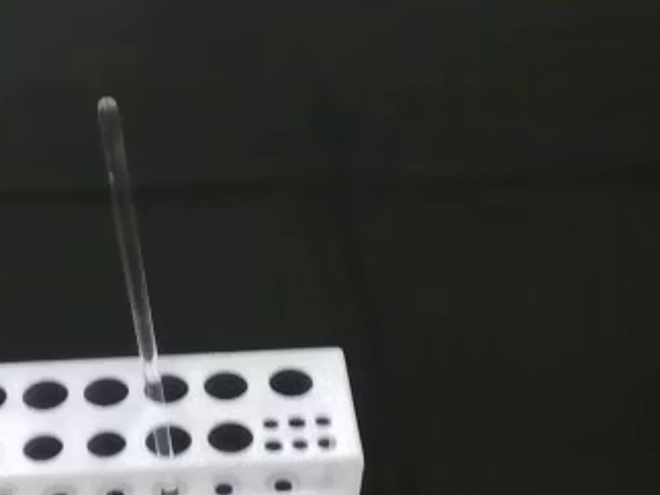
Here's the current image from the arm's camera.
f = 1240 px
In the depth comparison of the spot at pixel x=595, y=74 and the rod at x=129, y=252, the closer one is the rod at x=129, y=252.
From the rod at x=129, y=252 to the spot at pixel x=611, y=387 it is 0.32 m.
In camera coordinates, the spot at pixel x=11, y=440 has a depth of 0.56 m.
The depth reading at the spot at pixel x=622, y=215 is 0.85 m.
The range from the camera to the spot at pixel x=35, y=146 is 0.86 m.
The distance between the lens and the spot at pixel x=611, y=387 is 0.73 m.
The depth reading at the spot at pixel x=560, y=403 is 0.72 m.
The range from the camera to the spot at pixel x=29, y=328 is 0.73 m.
